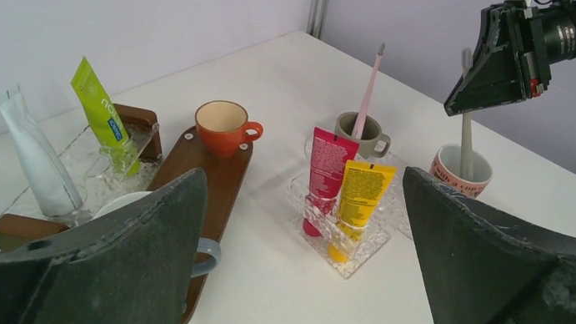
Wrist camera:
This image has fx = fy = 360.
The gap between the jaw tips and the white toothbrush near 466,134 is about 33 cm.
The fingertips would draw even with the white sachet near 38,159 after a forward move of 10 cm.
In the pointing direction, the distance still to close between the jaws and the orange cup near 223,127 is 22 cm.
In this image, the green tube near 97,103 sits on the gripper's left.
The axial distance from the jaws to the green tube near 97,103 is 17 cm.
